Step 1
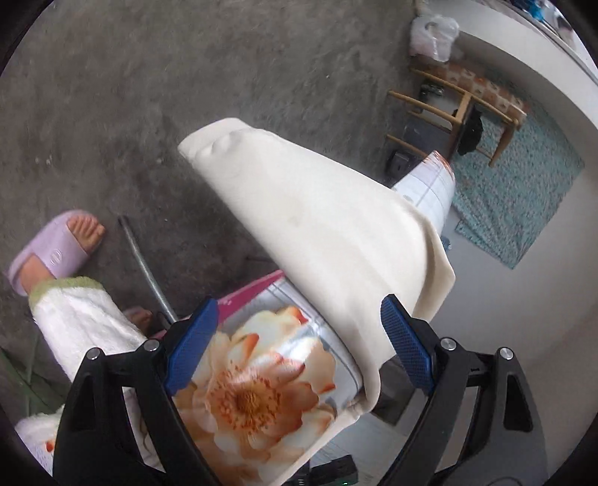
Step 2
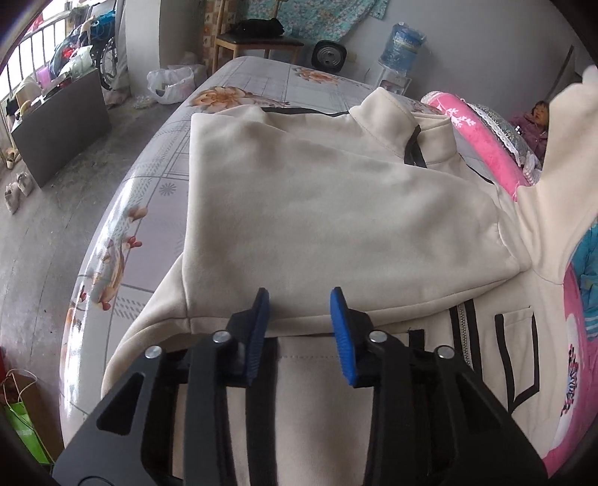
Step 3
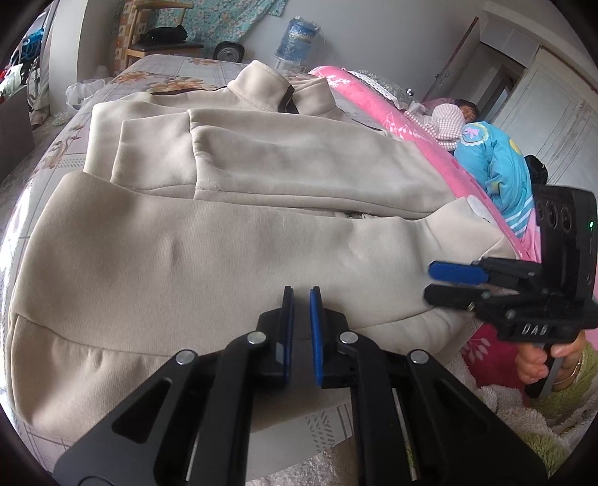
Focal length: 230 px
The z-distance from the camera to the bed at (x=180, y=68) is 345 mm.
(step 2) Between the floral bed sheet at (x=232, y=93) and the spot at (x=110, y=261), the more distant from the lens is the floral bed sheet at (x=232, y=93).
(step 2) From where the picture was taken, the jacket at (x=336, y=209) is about 180 mm away.
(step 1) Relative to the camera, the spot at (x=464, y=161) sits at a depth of 1408 mm.
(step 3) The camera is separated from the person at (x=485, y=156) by 511 mm.
